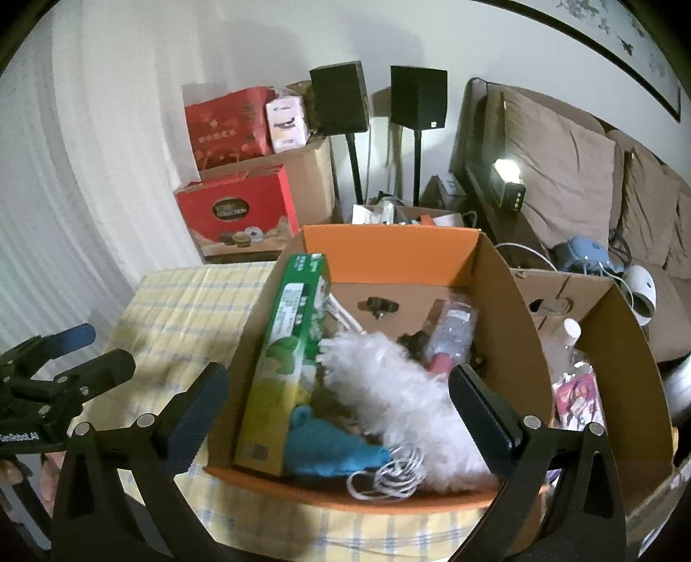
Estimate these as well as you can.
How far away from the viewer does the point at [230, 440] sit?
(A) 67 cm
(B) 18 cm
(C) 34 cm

B

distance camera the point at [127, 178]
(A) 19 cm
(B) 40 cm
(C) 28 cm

B

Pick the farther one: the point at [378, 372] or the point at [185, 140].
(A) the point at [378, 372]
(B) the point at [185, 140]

B

